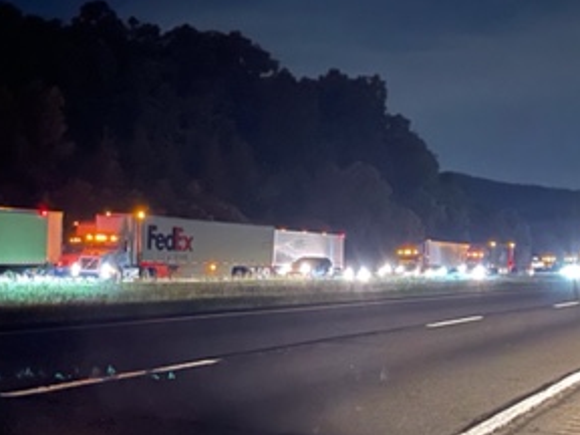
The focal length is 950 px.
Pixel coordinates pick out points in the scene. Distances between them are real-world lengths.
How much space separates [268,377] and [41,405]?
4.00 m

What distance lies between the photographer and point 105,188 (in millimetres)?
74497

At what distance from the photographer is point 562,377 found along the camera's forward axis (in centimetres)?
1505

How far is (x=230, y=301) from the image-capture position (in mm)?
31558

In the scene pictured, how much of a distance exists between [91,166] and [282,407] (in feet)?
218

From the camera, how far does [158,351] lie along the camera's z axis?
16.0 metres

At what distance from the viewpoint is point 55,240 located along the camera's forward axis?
1750 inches

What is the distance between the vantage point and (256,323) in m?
22.9

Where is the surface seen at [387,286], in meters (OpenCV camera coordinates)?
(4.47, 3.21, 43.94)

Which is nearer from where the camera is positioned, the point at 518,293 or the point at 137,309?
the point at 137,309

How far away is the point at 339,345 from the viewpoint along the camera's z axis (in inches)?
716

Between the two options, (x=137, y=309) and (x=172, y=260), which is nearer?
(x=137, y=309)

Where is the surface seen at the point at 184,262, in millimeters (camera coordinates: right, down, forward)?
(-5507, 2352, 49259)

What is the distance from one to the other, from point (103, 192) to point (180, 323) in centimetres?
5232

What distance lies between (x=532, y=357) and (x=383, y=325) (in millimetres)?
6246

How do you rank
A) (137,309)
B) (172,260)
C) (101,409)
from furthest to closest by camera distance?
(172,260) → (137,309) → (101,409)

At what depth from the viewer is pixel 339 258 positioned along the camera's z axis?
68.2m

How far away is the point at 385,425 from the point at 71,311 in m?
15.9

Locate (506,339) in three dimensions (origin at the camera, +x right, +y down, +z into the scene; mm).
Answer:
(4748, 2689, 21051)

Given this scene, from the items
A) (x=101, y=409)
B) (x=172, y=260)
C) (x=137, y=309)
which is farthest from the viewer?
(x=172, y=260)

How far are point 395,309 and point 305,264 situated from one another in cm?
2762

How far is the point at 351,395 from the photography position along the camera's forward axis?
12.1 meters
